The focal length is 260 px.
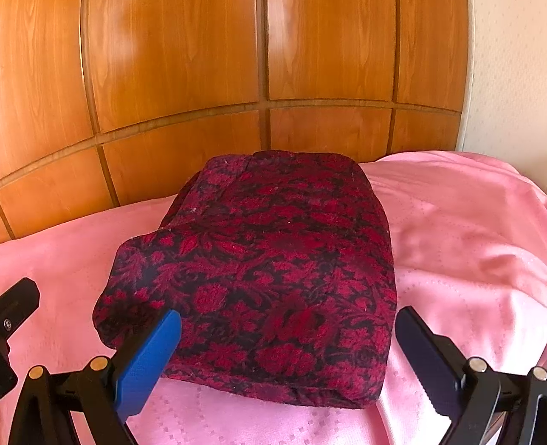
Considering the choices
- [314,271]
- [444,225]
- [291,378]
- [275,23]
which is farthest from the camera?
[275,23]

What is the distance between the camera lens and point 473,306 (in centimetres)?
21.9

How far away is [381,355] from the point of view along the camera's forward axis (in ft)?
0.454

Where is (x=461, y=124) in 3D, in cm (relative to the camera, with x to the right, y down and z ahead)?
(68.1, -37.4, 73.8)

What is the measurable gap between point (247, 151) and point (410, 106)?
0.496 metres

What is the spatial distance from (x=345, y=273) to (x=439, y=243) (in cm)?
25.3

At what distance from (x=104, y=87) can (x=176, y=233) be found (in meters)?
0.483

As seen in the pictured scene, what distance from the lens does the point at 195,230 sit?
0.532 ft

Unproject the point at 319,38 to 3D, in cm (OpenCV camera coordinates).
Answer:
(9.7, -42.0, 48.6)

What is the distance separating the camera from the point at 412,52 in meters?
0.549

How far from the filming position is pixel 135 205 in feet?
1.572

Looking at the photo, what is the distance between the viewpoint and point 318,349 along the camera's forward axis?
12.9cm

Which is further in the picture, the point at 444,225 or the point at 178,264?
the point at 444,225

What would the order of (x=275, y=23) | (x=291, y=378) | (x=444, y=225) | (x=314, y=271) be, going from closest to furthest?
(x=291, y=378)
(x=314, y=271)
(x=444, y=225)
(x=275, y=23)

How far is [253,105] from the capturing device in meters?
0.547

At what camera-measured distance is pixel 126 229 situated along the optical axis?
0.392 metres

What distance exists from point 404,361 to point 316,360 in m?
0.118

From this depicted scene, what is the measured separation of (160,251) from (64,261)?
0.326m

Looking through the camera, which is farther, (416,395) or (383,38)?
(383,38)

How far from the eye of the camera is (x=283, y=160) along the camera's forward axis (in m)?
0.267

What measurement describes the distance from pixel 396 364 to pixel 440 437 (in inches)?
3.20

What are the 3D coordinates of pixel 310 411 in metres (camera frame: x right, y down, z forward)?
(0.026, 0.141, 0.159)
